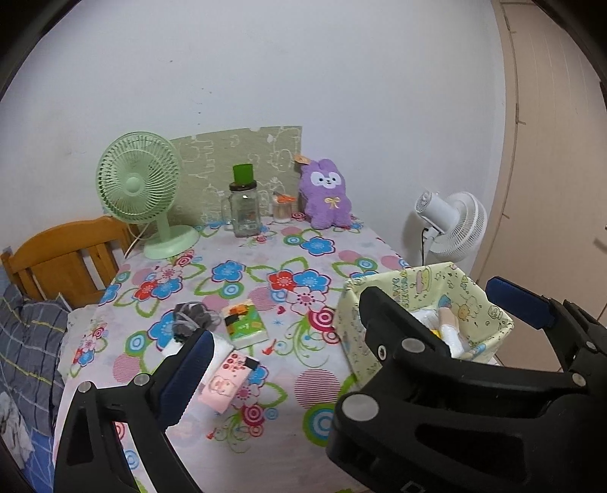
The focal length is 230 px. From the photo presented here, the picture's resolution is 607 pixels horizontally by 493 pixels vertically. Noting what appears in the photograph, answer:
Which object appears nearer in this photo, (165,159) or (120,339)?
(120,339)

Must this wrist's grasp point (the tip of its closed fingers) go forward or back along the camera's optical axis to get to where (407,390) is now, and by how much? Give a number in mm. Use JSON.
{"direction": "back", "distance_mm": 82}

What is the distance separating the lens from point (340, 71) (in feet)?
1.746

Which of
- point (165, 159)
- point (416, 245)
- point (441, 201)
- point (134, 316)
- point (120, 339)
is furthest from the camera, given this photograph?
point (416, 245)

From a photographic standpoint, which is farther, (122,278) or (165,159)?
(122,278)

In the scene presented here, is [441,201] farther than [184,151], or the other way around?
[441,201]

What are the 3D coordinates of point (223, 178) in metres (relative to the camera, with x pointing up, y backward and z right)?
(0.260, -0.637, -0.249)

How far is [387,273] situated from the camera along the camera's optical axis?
0.297m

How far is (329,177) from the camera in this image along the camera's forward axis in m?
0.638

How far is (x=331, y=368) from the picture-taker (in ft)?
0.944

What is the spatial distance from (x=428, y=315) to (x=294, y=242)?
360 mm

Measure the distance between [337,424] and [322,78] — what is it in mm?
777

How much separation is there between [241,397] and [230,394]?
15 millimetres

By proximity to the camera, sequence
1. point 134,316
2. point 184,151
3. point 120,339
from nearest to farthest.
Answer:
1. point 120,339
2. point 134,316
3. point 184,151

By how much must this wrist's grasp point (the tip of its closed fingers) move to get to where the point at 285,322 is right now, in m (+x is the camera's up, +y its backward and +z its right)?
(-0.055, -0.228, -0.032)

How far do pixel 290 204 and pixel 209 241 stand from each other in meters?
0.249

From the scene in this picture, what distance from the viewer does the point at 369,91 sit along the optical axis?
23.04 inches

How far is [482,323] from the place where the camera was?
0.254 m

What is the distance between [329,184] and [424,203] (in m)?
0.357

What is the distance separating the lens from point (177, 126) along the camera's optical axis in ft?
1.662

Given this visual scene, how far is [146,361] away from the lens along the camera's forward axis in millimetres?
272

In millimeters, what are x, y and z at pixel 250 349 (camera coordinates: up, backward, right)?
(-120, -313, -80)

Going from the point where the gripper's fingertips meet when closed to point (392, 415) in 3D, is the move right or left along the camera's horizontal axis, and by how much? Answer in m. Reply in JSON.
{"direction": "right", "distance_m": 0.018}

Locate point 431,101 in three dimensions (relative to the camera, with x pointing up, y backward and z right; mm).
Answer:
(627, -633, 479)

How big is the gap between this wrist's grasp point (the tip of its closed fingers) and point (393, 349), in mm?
74

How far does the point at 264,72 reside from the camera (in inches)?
19.26

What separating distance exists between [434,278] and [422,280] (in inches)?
1.11
